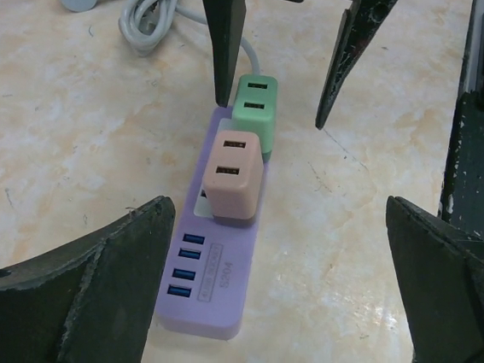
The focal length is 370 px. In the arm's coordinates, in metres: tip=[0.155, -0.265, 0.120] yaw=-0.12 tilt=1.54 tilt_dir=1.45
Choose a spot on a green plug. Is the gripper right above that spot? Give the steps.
Green plug: at (255, 100)
Spot straight below the gripper: (265, 294)
Offset right in the picture ≈ -0.011 m
Offset up in the picture ≈ 0.092 m
Picture right, in the arm's axes = (cos(yaw), sin(yaw)) = (cos(-0.12), sin(-0.12)) = (0.993, -0.120)
Picture up, in the arm's axes = (-sin(yaw), cos(yaw)) = (0.120, 0.993)
Move = offset right × picture right + offset up × picture up = -0.011 × (0.993, -0.120) + 0.092 × (0.120, 0.993) = (0.000, 0.093) m
New position = tip + move = (0.155, -0.265) + (0.000, 0.093) = (0.155, -0.172) m
Distance to move = √(0.000² + 0.093²) = 0.093 m
Lined up (within 0.02 m)? 0.093 ≥ 0.02, so no
